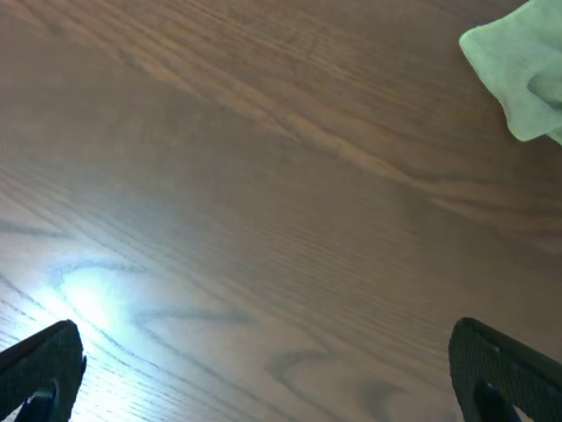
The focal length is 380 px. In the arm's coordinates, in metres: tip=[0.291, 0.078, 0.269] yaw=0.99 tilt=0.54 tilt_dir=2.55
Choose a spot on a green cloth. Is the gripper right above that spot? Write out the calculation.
Green cloth: pixel (553, 56)
Going straight down, the gripper lands at: (259, 275)
Offset right in the image ~ 0.278 m
Offset up in the image ~ 0.210 m
Image right, in the arm's axes = (cos(yaw), sin(yaw)) = (cos(0.99), sin(0.99)) = (0.549, 0.836)
Image up, in the arm's axes = (-sin(yaw), cos(yaw)) = (-0.836, 0.549)
Move = offset right * image right + offset up * image up = 0.278 * (0.549, 0.836) + 0.210 * (-0.836, 0.549) = (-0.023, 0.348) m
Goal = tip + move = (0.291, 0.078) + (-0.023, 0.348) = (0.268, 0.426) m
Length of the move = sqrt((-0.023)**2 + 0.348**2) = 0.349 m
Lined up (within 0.02 m)? 0.349 >= 0.02, so no
